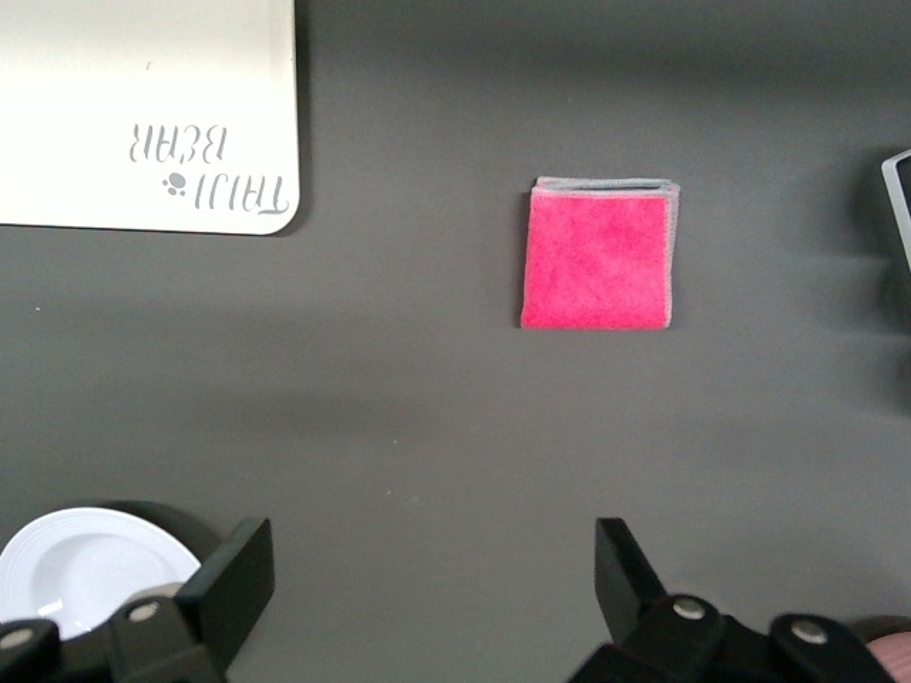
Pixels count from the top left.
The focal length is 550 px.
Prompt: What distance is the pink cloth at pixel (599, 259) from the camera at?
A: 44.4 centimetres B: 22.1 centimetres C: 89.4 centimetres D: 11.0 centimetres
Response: A

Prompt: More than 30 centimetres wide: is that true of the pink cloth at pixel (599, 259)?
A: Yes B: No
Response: B

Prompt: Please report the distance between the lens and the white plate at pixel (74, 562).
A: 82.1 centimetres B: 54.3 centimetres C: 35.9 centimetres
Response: B

